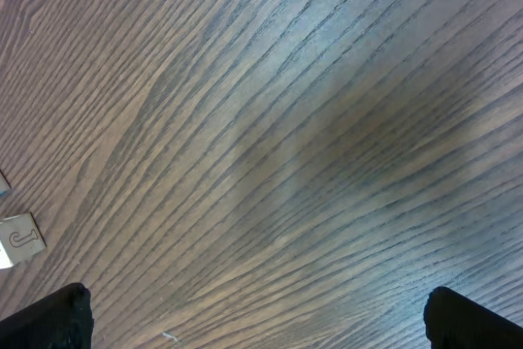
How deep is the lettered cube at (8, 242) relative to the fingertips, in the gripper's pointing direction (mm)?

That'd be 122 mm.

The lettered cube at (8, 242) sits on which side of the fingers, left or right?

For the lettered cube at (8, 242), it's left.

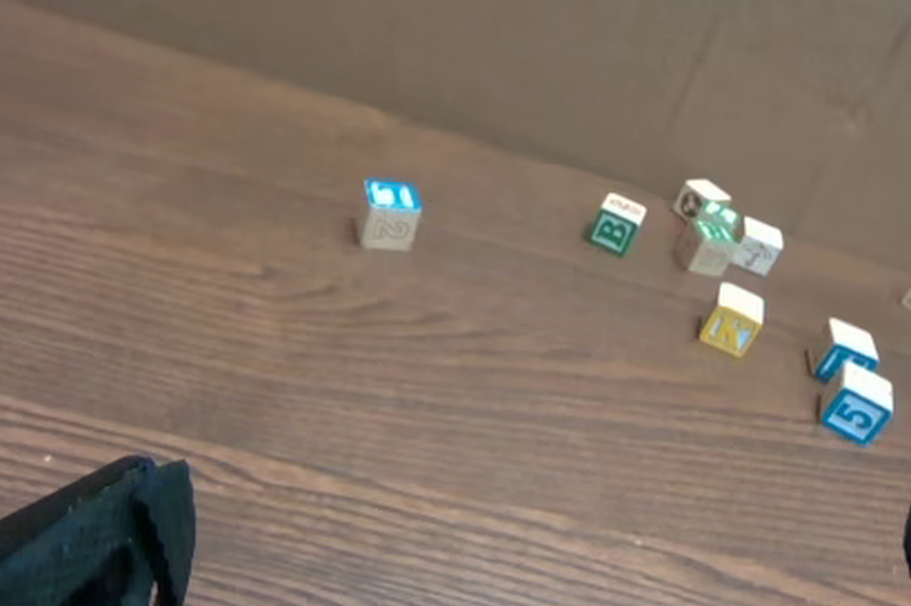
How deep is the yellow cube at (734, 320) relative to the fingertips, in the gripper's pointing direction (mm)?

That'd be 310 mm.

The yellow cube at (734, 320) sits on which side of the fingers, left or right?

For the yellow cube at (734, 320), it's right.

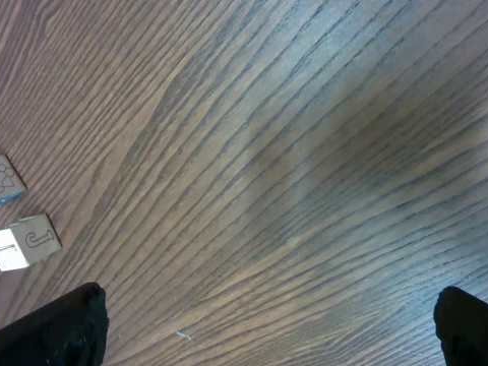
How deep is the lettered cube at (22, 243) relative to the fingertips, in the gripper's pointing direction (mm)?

That'd be 121 mm.

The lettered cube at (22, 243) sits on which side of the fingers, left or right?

For the lettered cube at (22, 243), it's left.

